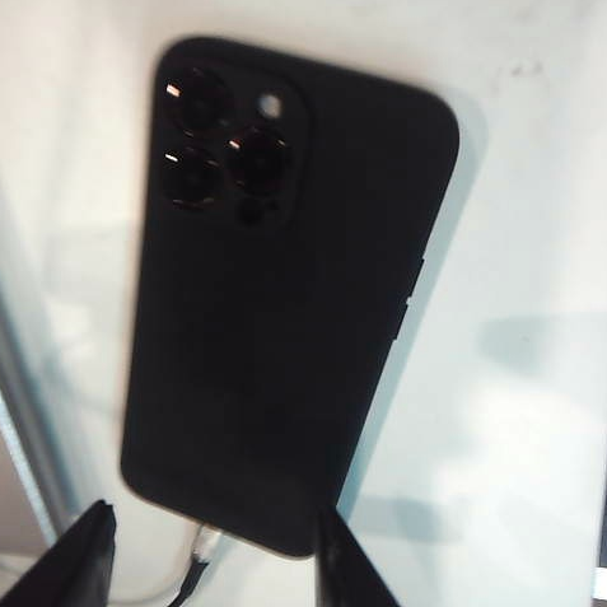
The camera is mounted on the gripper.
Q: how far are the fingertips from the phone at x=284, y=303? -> The phone at x=284, y=303 sits 0.084 m from the gripper's fingertips.
